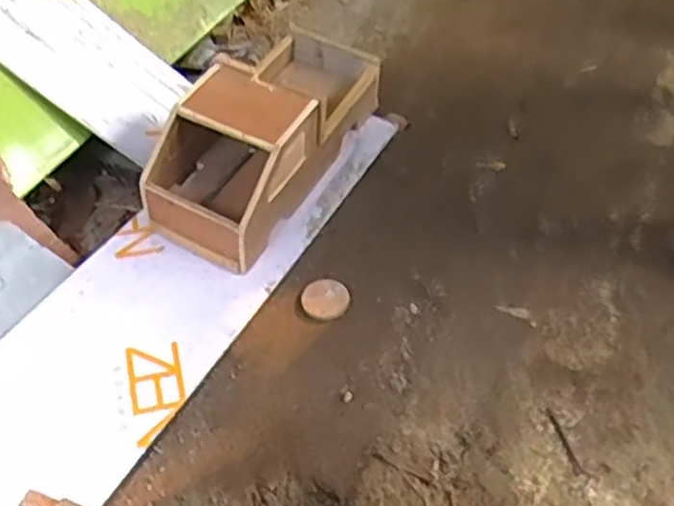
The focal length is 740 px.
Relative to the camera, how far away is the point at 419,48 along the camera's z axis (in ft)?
4.31

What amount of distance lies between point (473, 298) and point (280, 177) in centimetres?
29.9

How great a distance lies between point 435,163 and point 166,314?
47.4cm

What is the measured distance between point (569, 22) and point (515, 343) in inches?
29.64

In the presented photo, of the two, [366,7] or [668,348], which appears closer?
[668,348]

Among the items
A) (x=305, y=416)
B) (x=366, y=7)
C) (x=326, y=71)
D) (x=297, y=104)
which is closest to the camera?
(x=305, y=416)

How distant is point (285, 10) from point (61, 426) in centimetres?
90.6

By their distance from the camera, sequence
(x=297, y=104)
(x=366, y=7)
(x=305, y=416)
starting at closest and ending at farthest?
(x=305, y=416)
(x=297, y=104)
(x=366, y=7)

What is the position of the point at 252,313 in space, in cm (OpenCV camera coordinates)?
(-10.9, 7.8, 95.6)

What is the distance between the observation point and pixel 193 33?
1.24m

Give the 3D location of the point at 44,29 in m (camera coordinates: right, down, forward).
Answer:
(-0.420, -0.321, 1.053)

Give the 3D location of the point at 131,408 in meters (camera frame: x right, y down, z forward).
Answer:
(-0.240, 0.182, 0.858)

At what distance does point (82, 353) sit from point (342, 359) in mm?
316

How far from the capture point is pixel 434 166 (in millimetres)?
1133

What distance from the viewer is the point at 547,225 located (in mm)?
1037

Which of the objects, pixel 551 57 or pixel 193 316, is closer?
pixel 193 316

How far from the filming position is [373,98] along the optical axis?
3.867ft

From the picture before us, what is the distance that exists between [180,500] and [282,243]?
37.2cm

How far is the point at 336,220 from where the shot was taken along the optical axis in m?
1.06

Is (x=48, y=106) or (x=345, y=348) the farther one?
(x=48, y=106)

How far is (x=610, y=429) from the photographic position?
0.83 m

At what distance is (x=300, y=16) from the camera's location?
139.7 cm

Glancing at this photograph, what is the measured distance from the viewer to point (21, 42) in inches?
40.41
